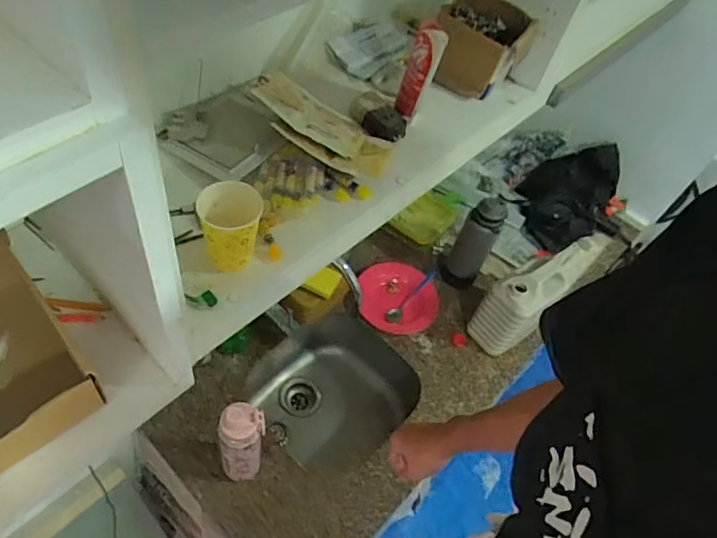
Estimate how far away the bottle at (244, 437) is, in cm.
103.1
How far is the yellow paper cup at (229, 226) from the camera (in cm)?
59.9
